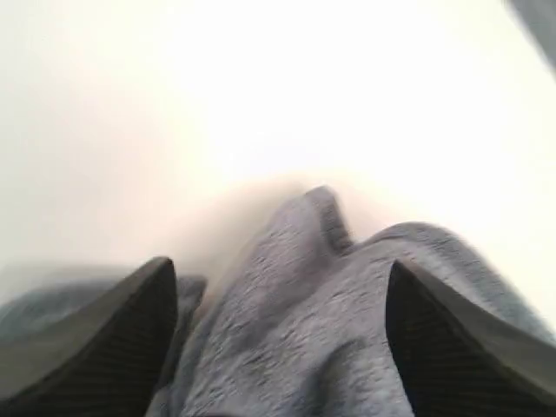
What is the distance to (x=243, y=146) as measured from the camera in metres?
0.310

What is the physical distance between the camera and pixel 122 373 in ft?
0.276

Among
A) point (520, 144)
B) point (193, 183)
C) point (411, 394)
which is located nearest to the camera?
point (411, 394)

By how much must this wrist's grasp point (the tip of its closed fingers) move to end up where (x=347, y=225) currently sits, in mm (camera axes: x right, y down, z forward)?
(48, -10, 177)

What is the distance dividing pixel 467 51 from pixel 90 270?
337 mm

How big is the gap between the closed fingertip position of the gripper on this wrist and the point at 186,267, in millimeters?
165

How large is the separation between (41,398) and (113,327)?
0.97 inches

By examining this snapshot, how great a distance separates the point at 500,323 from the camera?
0.083 meters

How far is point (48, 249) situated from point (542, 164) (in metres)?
0.356

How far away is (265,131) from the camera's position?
12.45 inches

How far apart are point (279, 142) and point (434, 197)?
12.0 cm

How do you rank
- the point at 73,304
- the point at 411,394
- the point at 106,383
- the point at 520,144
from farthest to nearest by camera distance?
the point at 520,144 → the point at 73,304 → the point at 411,394 → the point at 106,383

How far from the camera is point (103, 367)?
75 mm

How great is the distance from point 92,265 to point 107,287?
0.017 metres

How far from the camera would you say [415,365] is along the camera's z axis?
10.1cm

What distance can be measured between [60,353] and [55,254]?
0.223m

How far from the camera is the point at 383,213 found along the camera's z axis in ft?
0.996

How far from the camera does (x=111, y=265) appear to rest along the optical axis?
0.267 metres

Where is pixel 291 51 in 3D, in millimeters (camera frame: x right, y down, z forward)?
(12, -112, 345)

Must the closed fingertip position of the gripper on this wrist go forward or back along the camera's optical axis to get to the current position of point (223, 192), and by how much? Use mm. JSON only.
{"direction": "forward", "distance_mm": 175}

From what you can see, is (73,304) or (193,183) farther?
(193,183)

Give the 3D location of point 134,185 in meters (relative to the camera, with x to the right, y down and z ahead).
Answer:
(-0.096, -0.004, 0.288)

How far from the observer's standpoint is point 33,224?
0.269 m

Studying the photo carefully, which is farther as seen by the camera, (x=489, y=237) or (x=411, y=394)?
(x=489, y=237)

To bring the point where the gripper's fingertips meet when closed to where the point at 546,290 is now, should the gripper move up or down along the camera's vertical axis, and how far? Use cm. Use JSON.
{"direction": "down", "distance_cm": 3.4}

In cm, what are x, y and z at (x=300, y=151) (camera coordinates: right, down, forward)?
(1.7, -2.9, 31.4)

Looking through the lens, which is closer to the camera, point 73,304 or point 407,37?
point 73,304
